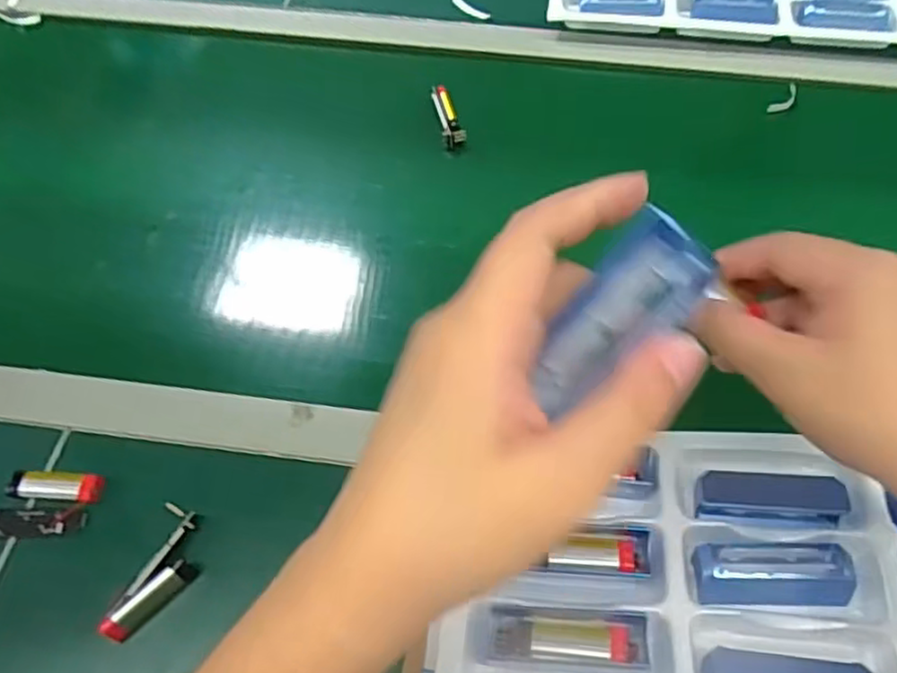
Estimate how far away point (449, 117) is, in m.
0.617
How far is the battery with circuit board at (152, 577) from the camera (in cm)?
40.3
